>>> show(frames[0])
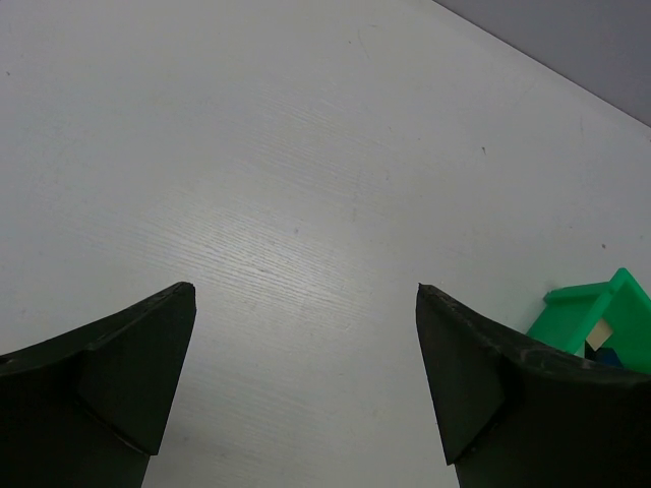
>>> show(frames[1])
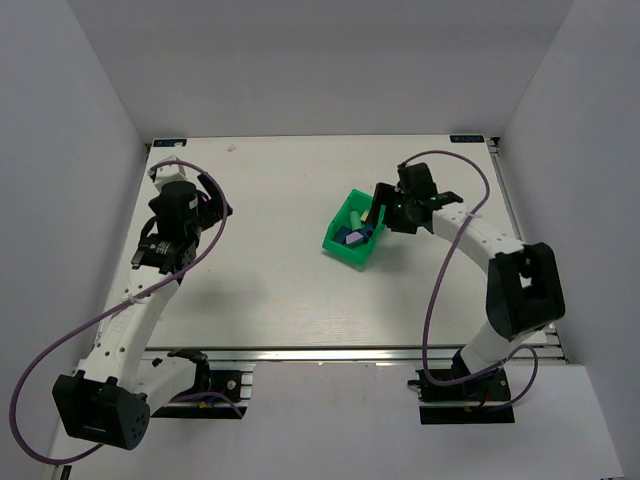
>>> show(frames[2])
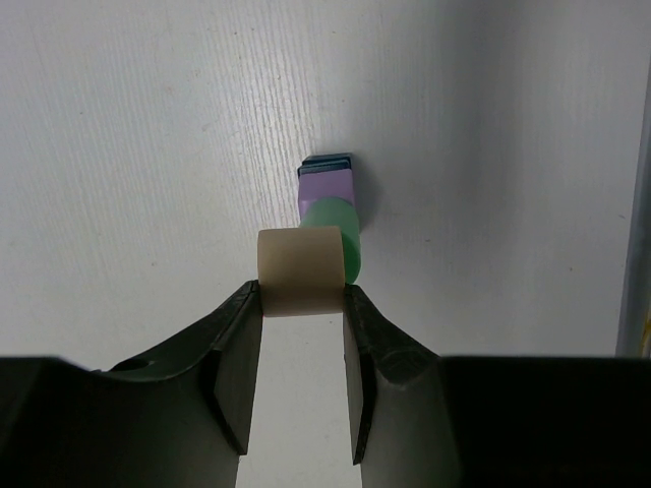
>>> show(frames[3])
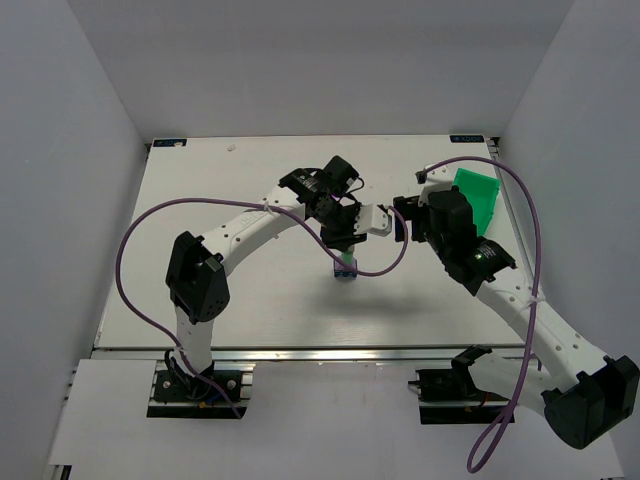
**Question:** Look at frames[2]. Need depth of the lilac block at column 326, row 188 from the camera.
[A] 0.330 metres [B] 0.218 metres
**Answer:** B

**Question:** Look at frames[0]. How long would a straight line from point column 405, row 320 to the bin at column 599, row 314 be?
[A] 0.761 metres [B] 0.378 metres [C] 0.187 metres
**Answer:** C

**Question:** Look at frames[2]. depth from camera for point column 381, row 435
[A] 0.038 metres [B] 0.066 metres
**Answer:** B

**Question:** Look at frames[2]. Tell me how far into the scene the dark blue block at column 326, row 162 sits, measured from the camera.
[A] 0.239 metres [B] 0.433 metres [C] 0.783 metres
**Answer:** A

